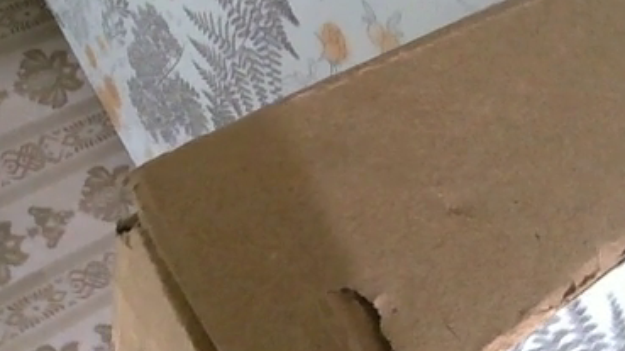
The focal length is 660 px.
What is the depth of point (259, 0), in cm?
33.8
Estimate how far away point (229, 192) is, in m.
0.10
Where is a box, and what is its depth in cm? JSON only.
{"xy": [341, 251], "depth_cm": 9.9}
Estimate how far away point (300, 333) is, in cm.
9.3
